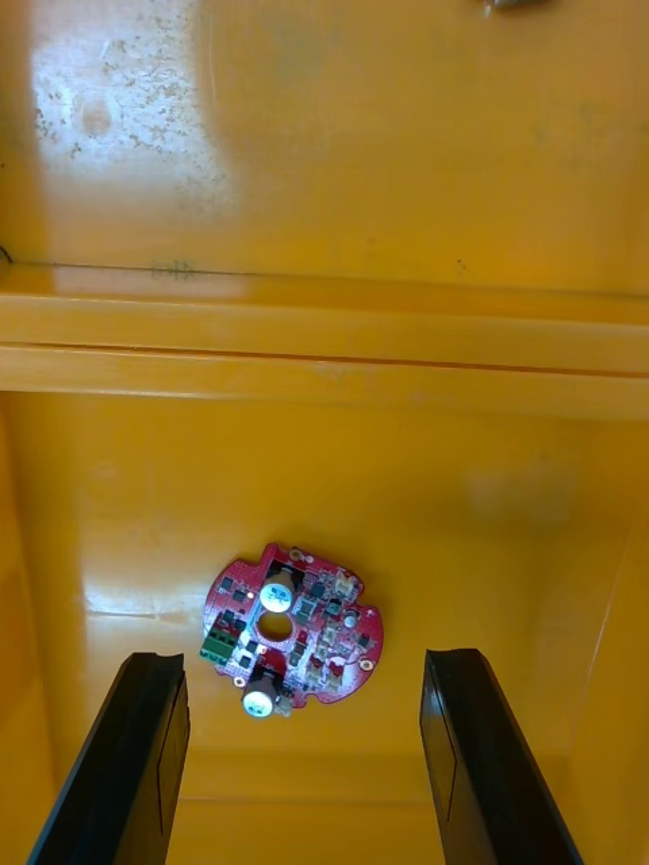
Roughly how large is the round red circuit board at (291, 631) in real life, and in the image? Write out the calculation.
Real span ≈ 9.1 cm
Edge pixels: (234, 562), (345, 697)
Span in the image = sqrt((345 - 234)^2 + (697 - 562)^2) = 175 px
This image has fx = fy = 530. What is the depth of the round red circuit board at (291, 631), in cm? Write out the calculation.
Depth = focal length * real span / span in the image = 530 * 9.1 / 175 = 27.6 cm
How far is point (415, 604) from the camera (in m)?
0.28
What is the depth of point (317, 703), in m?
0.29
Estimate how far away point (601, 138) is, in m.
0.21
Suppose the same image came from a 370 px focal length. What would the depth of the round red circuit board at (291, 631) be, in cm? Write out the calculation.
Depth = focal length * real span / span in the image = 370 * 9.1 / 175 = 19.2 cm
